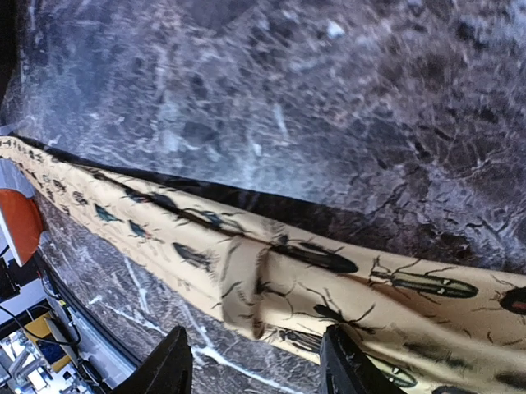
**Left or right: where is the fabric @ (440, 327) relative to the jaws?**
right

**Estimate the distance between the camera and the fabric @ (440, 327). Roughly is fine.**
about 65 millimeters

